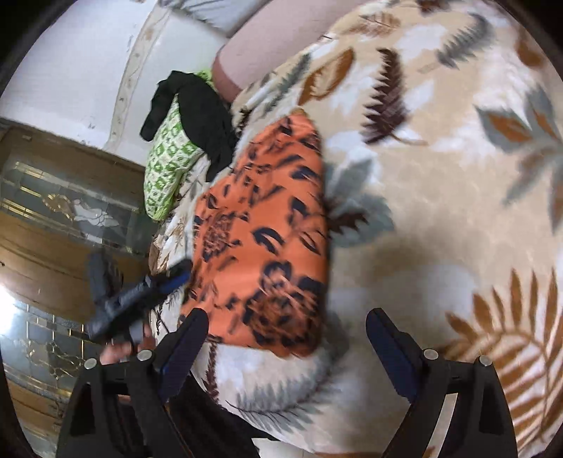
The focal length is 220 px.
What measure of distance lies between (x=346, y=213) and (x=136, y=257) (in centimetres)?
123.6

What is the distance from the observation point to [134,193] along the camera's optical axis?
104.5 cm

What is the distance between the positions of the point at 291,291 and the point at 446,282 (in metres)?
0.116

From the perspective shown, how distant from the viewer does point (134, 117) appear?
0.808 m

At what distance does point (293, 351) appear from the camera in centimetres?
15.1

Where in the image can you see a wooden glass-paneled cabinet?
(52, 218)

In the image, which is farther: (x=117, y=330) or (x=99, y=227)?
(x=99, y=227)

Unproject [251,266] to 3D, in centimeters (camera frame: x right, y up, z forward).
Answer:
(-3.2, -1.8, 20.3)

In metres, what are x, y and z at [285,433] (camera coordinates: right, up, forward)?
(0.000, -0.199, 0.169)

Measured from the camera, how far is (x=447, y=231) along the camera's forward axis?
0.126m

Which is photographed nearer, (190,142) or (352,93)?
(352,93)

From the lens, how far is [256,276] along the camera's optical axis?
0.637ft

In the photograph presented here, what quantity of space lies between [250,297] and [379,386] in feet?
0.438

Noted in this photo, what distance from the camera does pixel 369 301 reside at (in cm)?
15.7

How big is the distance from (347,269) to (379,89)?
23.7 cm

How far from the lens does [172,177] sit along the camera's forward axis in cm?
62.5

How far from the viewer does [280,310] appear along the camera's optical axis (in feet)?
0.537
